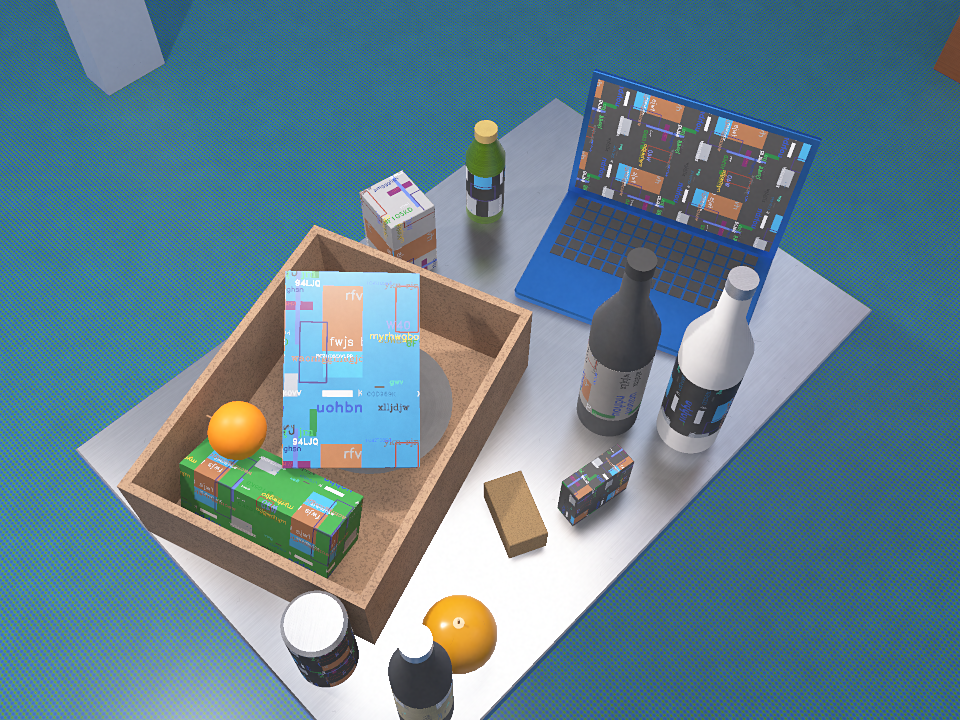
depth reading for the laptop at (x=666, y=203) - 1.36 m
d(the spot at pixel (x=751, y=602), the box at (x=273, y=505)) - 1.22 m
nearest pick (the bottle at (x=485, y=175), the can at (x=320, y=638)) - The can
